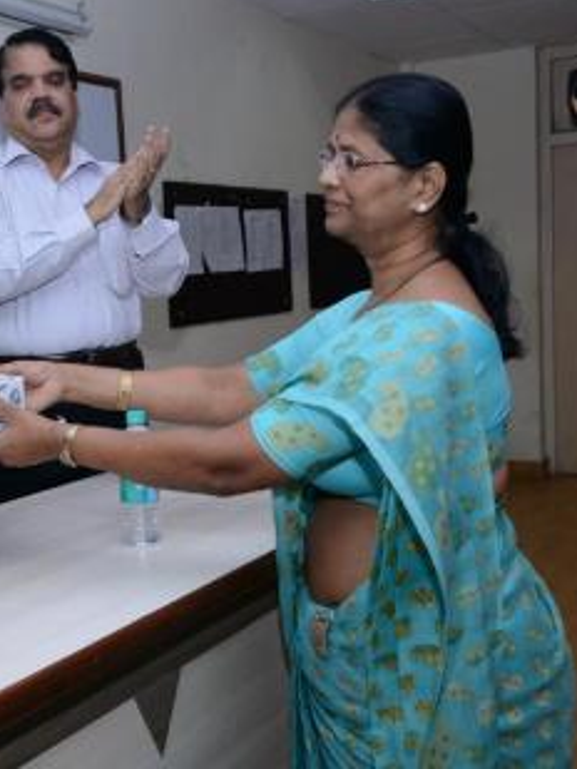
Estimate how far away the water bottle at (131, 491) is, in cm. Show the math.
Endpoints: (129, 408), (146, 545)
Real size ≈ 23.7 cm
Apparent size = sqrt((146 - 129)^2 + (545 - 408)^2) = 138 px
Focal length ≈ 1030 px
Distance from the camera = focal length * real size / apparent size = 1030 * 23.7 / 138 = 176.9 cm
